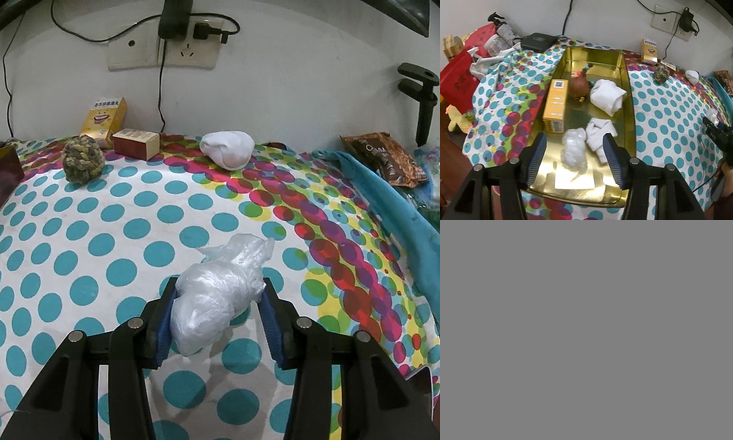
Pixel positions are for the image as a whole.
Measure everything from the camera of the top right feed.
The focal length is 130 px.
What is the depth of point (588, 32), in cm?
41.9
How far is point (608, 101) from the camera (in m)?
0.22
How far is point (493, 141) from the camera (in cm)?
21.5
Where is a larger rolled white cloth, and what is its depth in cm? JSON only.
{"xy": [608, 98], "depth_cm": 22.0}
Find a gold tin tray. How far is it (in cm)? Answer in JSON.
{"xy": [627, 88], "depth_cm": 24.5}
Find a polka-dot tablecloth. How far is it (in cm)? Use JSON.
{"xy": [667, 115], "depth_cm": 25.1}
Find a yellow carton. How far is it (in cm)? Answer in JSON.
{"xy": [556, 102], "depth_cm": 20.6}
